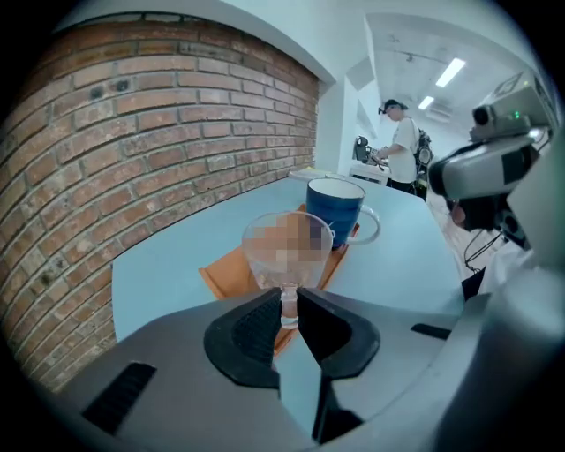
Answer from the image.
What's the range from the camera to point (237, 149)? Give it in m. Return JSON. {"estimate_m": 0.459}
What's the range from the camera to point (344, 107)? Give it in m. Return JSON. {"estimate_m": 0.673}
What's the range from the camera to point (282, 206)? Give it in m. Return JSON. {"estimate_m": 0.458}
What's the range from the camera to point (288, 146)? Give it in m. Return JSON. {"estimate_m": 0.678}
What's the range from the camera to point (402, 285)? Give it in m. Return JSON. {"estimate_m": 0.203}
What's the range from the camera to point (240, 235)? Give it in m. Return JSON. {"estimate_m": 0.330}
